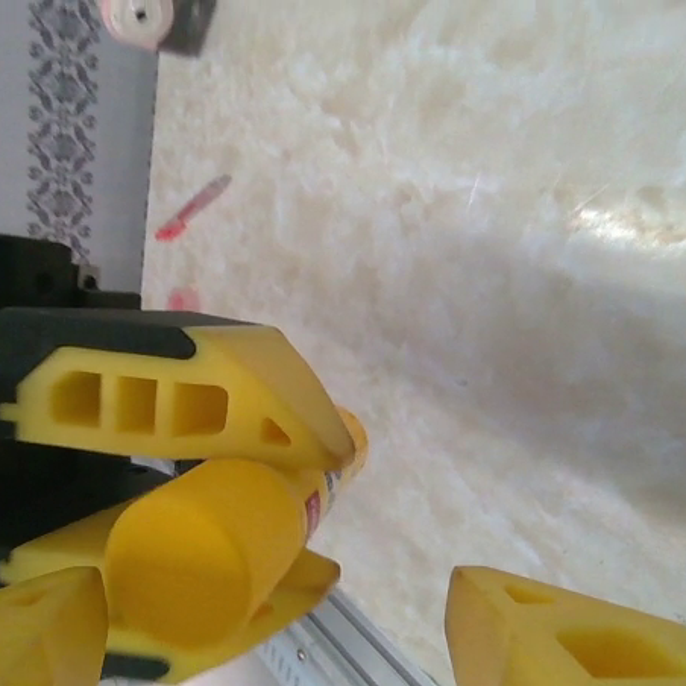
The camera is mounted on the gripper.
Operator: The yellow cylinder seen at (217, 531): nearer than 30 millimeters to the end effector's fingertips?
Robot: yes
